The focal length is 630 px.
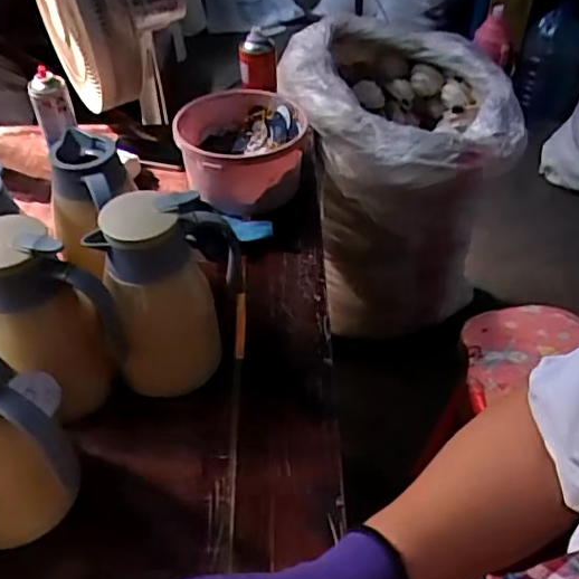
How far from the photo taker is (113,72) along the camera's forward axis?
1.308 meters

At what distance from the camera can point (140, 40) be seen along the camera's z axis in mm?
1455

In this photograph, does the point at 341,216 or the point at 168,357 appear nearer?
the point at 168,357

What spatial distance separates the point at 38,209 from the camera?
45.88 inches

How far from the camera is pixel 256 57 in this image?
121.9cm

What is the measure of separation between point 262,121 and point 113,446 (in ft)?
2.127

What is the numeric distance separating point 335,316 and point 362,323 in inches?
2.68

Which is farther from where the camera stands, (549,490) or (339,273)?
(339,273)

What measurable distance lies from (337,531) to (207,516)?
0.145 metres

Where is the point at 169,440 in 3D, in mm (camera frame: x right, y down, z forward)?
(-148, 186, 781)

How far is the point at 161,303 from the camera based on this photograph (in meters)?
0.749

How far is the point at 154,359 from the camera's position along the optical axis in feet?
2.544

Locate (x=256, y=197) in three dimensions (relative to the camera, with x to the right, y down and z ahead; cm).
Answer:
(-5.6, -15.5, 106.7)

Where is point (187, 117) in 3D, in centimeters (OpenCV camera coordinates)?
(-18.4, -30.8, 113.5)

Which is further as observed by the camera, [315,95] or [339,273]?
[339,273]

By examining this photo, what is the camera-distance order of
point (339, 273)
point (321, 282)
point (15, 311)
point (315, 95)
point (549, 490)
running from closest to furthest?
point (549, 490) → point (15, 311) → point (321, 282) → point (315, 95) → point (339, 273)

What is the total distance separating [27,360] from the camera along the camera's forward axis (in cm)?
71.5

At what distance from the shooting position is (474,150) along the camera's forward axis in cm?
119.6

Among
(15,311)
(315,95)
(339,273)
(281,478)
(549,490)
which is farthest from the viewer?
(339,273)

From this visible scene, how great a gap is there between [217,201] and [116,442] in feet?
1.547

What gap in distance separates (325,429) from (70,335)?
32.4cm

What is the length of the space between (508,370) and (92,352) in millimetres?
712

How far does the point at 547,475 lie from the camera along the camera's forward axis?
0.387m
